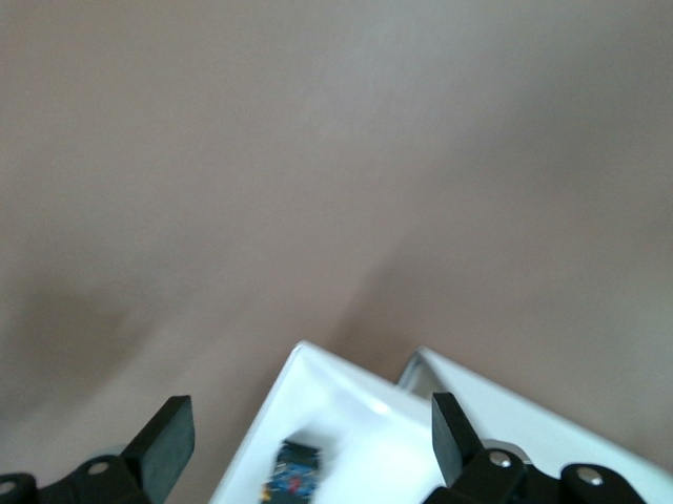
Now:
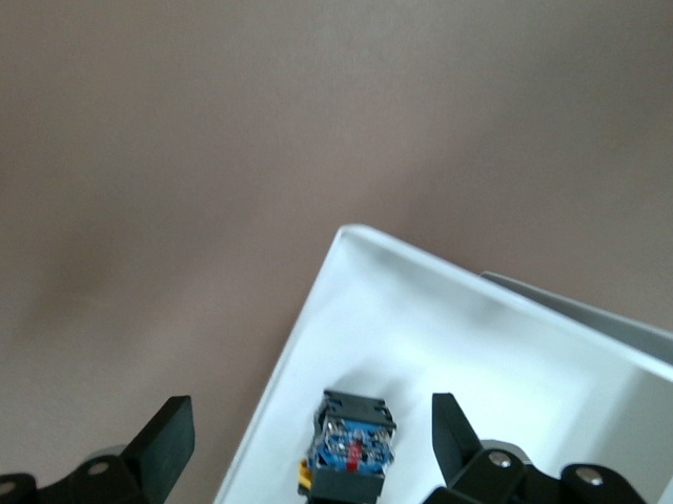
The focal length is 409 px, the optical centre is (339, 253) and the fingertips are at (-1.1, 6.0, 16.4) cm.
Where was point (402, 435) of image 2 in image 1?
[327, 472]
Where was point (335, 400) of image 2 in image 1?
[289, 447]
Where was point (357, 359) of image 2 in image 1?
[305, 422]
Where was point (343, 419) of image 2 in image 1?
[290, 461]
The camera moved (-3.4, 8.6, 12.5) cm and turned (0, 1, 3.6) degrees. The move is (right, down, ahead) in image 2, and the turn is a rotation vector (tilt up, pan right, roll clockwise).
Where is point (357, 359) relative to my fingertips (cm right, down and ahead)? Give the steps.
Match in image 1: (305, 422)
Lens distortion: small
With the camera's turn undone = (305, 422) rotated by (0, -1, -3.6) degrees = (309, 424)
Disparity in y = 424 - 359 = 65 px
Pixels from centre = 424 - 253 = 171 px
Depth = (focal length * move down - pixels from centre * move ahead) / disparity = (409 * 8.6 - 171 * 12.5) / 65 = (3517.4 - 2137.5) / 65 = 1379.9 / 65 = 21.2 cm
Right of the camera = (x - centre x) * depth / focal length = (357 - 339) * 21.2 / 409 = 0.9 cm
Down from the camera = (y - centre y) * depth / focal length = (359 - 253) * 21.2 / 409 = 5.5 cm
Offset = (right, down, depth) - fingertips = (0.9, 5.5, 21.2) - (-1.1, 6.0, 16.4) = (2.0, -0.5, 4.8) cm
Between the fingers? no
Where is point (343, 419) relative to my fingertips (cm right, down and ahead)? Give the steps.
Match in image 1: (290, 461)
Lens distortion: small
With the camera's turn undone = (290, 461) rotated by (0, -1, -3.6) degrees = (296, 464)
Disparity in x = 296 - 343 = -47 px
Pixels from centre = 296 - 339 = -43 px
Depth = (focal length * move right - pixels from centre * move ahead) / disparity = (409 * (-3.4) - (-43) * 12.5) / (-47) = (-1390.6 - (-537.5)) / (-47) = -853.1 / (-47) = 18.2 cm
Right of the camera = (x - centre x) * depth / focal length = (343 - 339) * 18.2 / 409 = 0.2 cm
Down from the camera = (y - centre y) * depth / focal length = (419 - 253) * 18.2 / 409 = 7.4 cm
Offset = (right, down, depth) - fingertips = (0.2, 7.4, 18.2) - (-1.1, 6.0, 16.4) = (1.3, 1.4, 1.8) cm
Between the fingers? no
